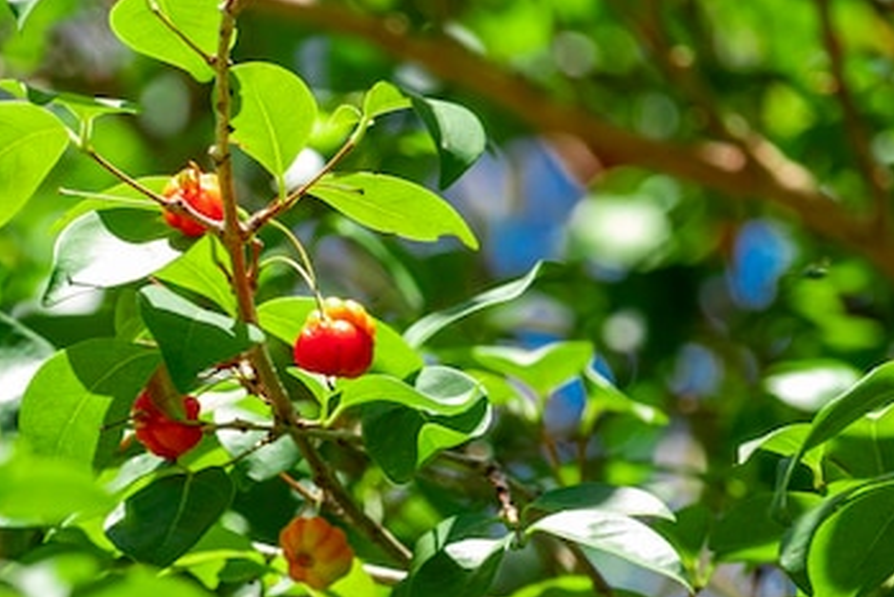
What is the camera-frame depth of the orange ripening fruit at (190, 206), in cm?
166.9
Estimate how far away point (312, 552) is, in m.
1.727
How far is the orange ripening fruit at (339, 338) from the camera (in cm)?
165.0
